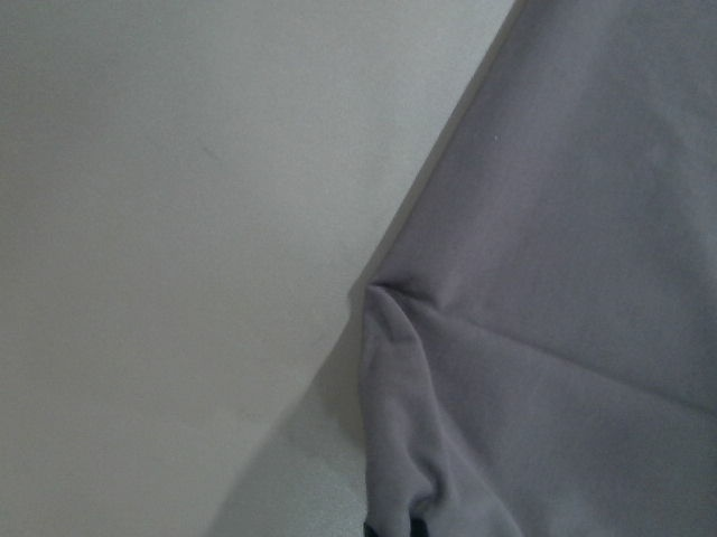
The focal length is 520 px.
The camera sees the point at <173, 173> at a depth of 18.7 centimeters.
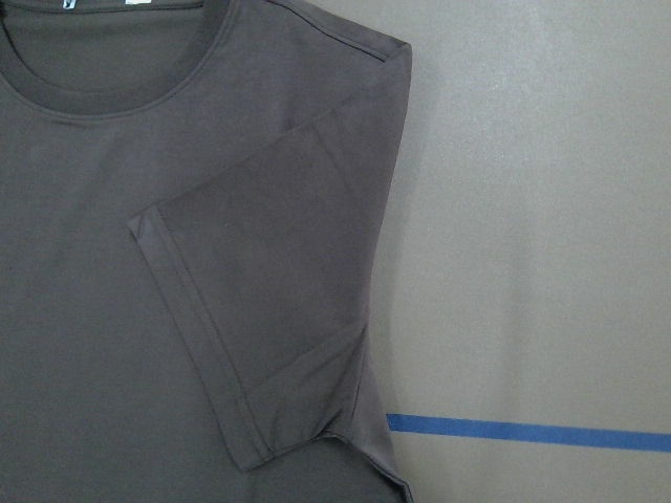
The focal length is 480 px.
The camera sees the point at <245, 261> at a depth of 30.8 centimeters.
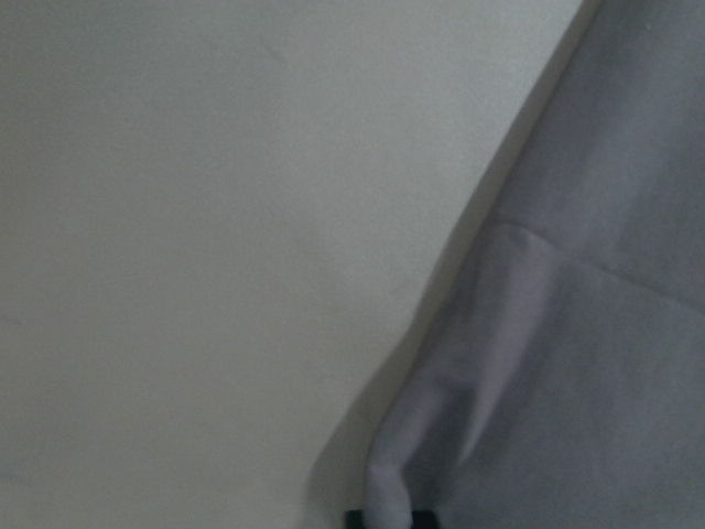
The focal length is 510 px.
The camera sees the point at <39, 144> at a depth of 14.9 centimeters.
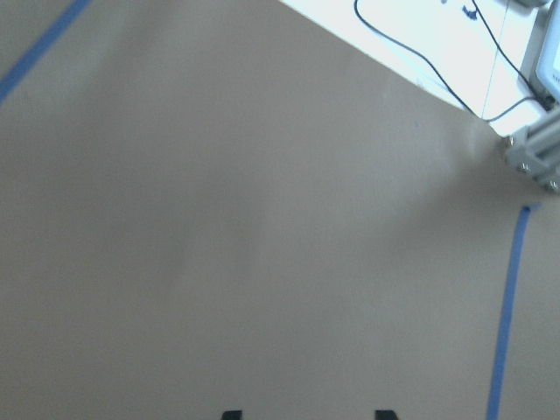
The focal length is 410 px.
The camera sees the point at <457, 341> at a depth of 31.1 centimeters.
